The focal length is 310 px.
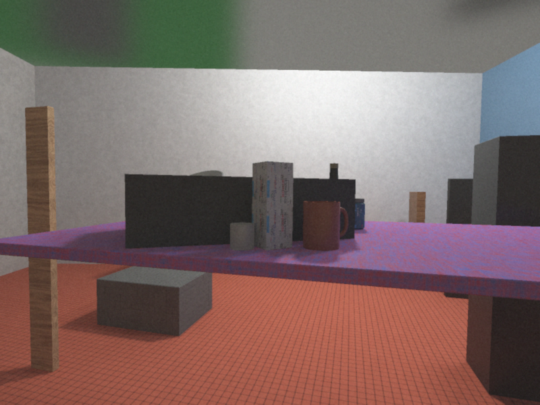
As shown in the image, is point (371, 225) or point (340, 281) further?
point (371, 225)

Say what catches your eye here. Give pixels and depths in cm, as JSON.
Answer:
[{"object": "box", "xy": [273, 204], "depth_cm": 70.7}, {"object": "mug", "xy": [322, 225], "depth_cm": 70.1}, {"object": "cylinder", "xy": [241, 236], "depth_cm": 69.6}]

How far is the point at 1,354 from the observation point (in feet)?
5.970

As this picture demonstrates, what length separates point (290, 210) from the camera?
733mm

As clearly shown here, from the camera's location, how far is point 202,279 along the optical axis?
93.16 inches

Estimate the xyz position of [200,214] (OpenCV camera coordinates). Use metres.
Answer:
(-0.168, 0.029, 0.751)

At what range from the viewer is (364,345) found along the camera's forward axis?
1.976 m

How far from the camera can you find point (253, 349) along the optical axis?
74.94 inches

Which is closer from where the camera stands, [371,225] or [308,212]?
[308,212]

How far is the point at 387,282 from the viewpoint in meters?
0.537

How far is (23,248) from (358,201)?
965 mm

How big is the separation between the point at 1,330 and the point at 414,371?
2669 mm

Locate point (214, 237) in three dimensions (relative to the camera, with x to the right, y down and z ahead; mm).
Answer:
(-136, 86, 764)

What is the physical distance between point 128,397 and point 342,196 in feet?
4.618

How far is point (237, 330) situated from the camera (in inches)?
85.20

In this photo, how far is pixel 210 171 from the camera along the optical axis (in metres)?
0.916

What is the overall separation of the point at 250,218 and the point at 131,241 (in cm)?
28.3

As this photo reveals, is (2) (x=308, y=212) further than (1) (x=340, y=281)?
Yes
